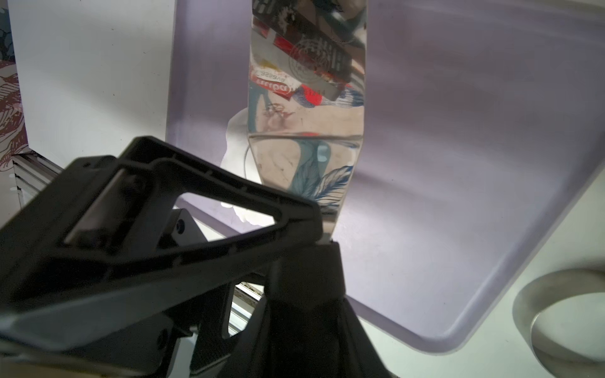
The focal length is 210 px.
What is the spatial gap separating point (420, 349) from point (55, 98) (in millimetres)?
633

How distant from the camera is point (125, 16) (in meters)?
0.267

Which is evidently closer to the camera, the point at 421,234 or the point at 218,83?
the point at 421,234

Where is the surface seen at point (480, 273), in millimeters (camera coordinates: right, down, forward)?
(153, 70, 184)

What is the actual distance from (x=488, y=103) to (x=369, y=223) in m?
0.127

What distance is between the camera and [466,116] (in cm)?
16.3

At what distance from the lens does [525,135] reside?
6.03 inches

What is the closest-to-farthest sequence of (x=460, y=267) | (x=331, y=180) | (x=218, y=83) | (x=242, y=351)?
(x=242, y=351) → (x=331, y=180) → (x=460, y=267) → (x=218, y=83)

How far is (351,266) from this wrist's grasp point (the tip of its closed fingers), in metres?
0.144

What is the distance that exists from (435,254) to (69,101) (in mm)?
559

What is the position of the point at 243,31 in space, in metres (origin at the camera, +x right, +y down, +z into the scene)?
(-0.060, -0.146, 0.213)

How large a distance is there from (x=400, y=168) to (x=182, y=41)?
0.268 m

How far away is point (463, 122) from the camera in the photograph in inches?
6.49

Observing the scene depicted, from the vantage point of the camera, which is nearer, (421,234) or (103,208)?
(103,208)

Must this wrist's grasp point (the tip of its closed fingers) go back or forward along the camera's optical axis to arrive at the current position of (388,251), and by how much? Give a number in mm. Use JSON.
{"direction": "forward", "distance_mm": 113}

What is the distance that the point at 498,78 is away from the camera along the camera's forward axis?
0.499ft

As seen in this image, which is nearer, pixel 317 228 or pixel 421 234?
pixel 317 228

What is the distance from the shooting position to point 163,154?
0.278 ft

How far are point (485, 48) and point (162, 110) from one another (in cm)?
33.9

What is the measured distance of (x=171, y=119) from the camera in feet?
0.893

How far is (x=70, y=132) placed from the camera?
0.364 m

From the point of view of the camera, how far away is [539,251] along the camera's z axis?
0.543ft

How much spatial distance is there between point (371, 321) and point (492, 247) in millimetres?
133

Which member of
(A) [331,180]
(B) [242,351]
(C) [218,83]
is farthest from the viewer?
(C) [218,83]

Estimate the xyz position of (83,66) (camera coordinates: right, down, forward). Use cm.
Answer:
(-32.7, -16.7, 31.6)

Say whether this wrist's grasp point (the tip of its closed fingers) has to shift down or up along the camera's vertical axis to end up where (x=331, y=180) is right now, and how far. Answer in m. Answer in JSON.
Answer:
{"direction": "up", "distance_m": 0.053}

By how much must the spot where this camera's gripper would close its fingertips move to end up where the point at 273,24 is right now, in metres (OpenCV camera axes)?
(-0.016, -0.128, 0.013)
